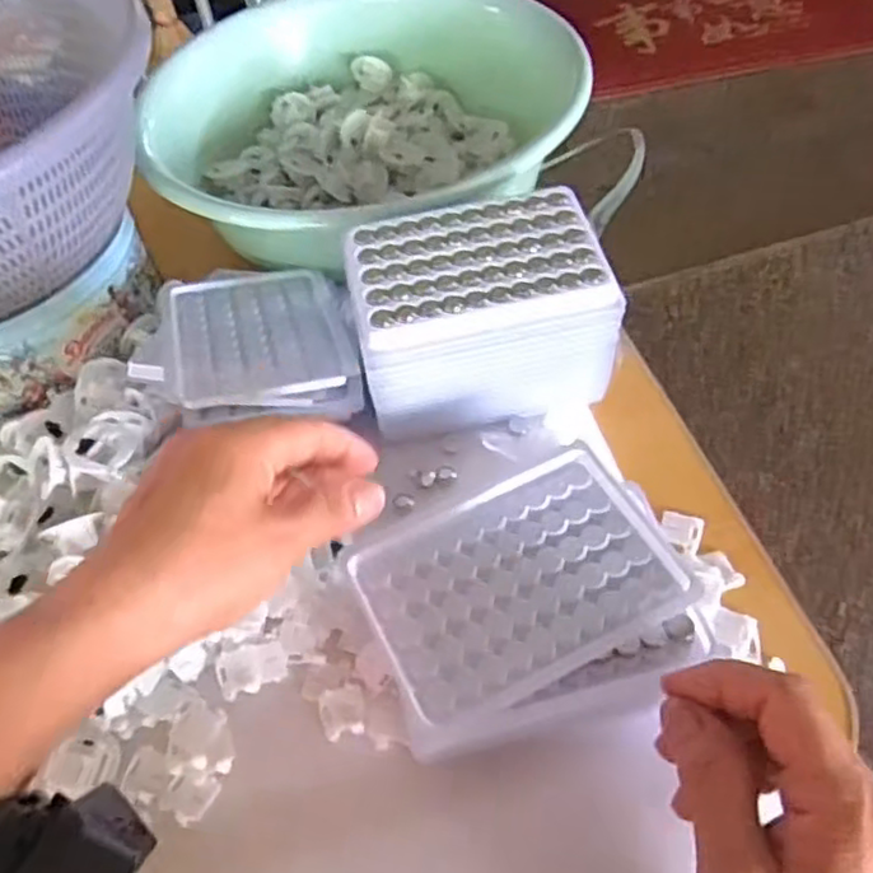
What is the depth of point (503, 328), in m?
0.40
